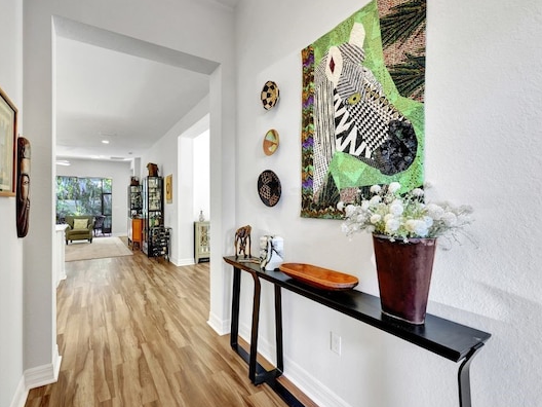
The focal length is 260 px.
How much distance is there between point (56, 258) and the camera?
3700mm

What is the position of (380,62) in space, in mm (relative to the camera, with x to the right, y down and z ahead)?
(528, -690, 1318)

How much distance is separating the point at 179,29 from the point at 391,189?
7.38 ft

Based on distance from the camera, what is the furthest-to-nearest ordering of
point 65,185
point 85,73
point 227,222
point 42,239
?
point 65,185
point 85,73
point 227,222
point 42,239

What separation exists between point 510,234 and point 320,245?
2.88ft

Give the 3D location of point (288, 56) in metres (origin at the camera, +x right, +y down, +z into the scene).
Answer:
(0.12, -1.06, 1.90)

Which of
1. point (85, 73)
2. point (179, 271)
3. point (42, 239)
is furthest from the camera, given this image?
point (179, 271)

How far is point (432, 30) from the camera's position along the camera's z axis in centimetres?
114

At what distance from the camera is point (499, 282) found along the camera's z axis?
0.98 meters

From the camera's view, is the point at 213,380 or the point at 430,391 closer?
the point at 430,391

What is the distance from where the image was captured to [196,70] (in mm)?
2584

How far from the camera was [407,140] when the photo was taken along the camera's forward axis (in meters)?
1.22

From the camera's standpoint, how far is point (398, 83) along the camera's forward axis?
4.09ft

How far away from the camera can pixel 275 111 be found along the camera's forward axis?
2019mm

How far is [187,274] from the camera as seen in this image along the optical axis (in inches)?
178

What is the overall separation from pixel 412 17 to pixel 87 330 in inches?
135

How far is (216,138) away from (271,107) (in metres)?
0.81

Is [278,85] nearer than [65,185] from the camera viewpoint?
Yes

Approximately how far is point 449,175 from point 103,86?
4136mm

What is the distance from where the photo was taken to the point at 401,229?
980mm

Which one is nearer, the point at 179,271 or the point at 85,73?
the point at 85,73

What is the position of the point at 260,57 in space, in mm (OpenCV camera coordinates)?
(-98, -1227, 2199)

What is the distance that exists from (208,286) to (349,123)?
3.30m
